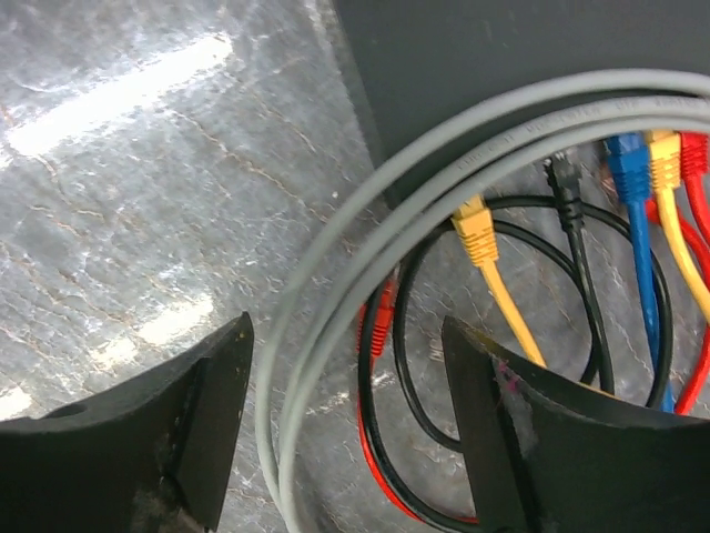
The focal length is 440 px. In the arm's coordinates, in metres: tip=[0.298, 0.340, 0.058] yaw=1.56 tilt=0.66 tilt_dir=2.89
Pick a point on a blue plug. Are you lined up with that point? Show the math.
Blue plug: at (627, 149)
Going straight down, the gripper lands at: (340, 314)
Gap right in the image: about 0.120 m
Gap up in the image: about 0.060 m
Image right, in the arm's axes = (cos(yaw), sin(yaw)) = (cos(1.56), sin(1.56)) = (0.011, 1.000)
Image up, in the arm's axes = (-sin(yaw), cos(yaw)) = (-1.000, 0.011)
Move = gap right * image right + gap up * image up = 0.120 * (0.011, 1.000) + 0.060 * (-1.000, 0.011) = (-0.059, 0.121) m
Target = tip + move = (0.298, 0.340) + (-0.059, 0.121) = (0.239, 0.461) m
Distance to move = sqrt((-0.059)^2 + 0.121^2) = 0.135 m
Lined up (within 0.02 m)? 0.135 >= 0.02, so no
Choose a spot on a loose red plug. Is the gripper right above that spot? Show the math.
Loose red plug: at (379, 315)
Going straight down, the gripper lands at: (340, 314)
Gap right in the image: about 0.019 m
Gap up in the image: about -0.008 m
Image right, in the arm's axes = (cos(yaw), sin(yaw)) = (cos(1.56), sin(1.56)) = (0.011, 1.000)
Image up, in the arm's axes = (-sin(yaw), cos(yaw)) = (-1.000, 0.011)
Move = gap right * image right + gap up * image up = 0.019 * (0.011, 1.000) + (-0.008) * (-1.000, 0.011) = (0.008, 0.019) m
Target = tip + move = (0.298, 0.340) + (0.008, 0.019) = (0.306, 0.359) m
Distance to move = sqrt(0.008^2 + 0.019^2) = 0.021 m
Lined up (within 0.02 m)? 0.021 >= 0.02, so no
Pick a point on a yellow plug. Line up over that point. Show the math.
Yellow plug: at (665, 156)
Going straight down, the gripper lands at: (340, 314)
Gap right in the image: about 0.138 m
Gap up in the image: about 0.057 m
Image right, in the arm's axes = (cos(yaw), sin(yaw)) = (cos(1.56), sin(1.56)) = (0.011, 1.000)
Image up, in the arm's axes = (-sin(yaw), cos(yaw)) = (-1.000, 0.011)
Move = gap right * image right + gap up * image up = 0.138 * (0.011, 1.000) + 0.057 * (-1.000, 0.011) = (-0.055, 0.139) m
Target = tip + move = (0.298, 0.340) + (-0.055, 0.139) = (0.243, 0.479) m
Distance to move = sqrt((-0.055)^2 + 0.139^2) = 0.149 m
Already lined up (within 0.02 m)? 0.149 >= 0.02, so no
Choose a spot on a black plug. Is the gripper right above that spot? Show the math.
Black plug: at (563, 172)
Going straight down, the gripper lands at: (340, 314)
Gap right in the image: about 0.093 m
Gap up in the image: about 0.051 m
Image right, in the arm's axes = (cos(yaw), sin(yaw)) = (cos(1.56), sin(1.56)) = (0.011, 1.000)
Image up, in the arm's axes = (-sin(yaw), cos(yaw)) = (-1.000, 0.011)
Move = gap right * image right + gap up * image up = 0.093 * (0.011, 1.000) + 0.051 * (-1.000, 0.011) = (-0.050, 0.094) m
Target = tip + move = (0.298, 0.340) + (-0.050, 0.094) = (0.248, 0.434) m
Distance to move = sqrt((-0.050)^2 + 0.094^2) = 0.106 m
Lined up (within 0.02 m)? 0.106 >= 0.02, so no
